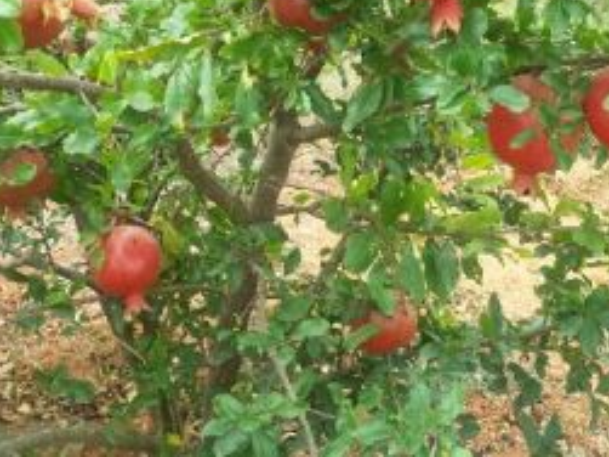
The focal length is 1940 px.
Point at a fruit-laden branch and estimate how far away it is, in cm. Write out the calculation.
Position in the image: (255, 215)
Edge pixels: (209, 412), (287, 110)
Size in the image = sqrt((287 - 209)^2 + (412 - 110)^2) = 312 px
Real size: about 27.8 cm
Depth = focal length * real size / size in the image = 1940 * 27.8 / 312 = 172.9 cm
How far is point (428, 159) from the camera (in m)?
1.88
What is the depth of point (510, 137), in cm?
139.2
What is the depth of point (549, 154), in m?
1.41
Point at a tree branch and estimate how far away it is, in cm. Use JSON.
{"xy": [44, 441], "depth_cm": 182.1}
